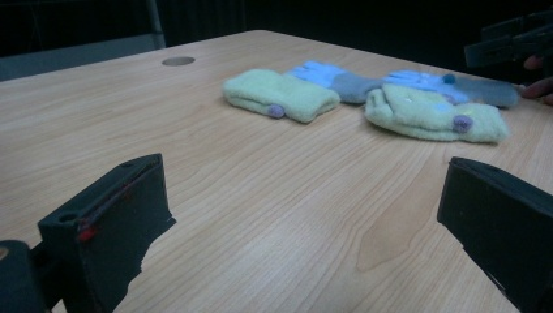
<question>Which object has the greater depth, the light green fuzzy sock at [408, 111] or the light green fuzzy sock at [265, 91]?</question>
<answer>the light green fuzzy sock at [265, 91]</answer>
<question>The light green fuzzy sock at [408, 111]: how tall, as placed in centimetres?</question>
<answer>around 2.7cm</answer>
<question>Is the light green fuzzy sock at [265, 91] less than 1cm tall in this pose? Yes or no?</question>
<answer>no</answer>
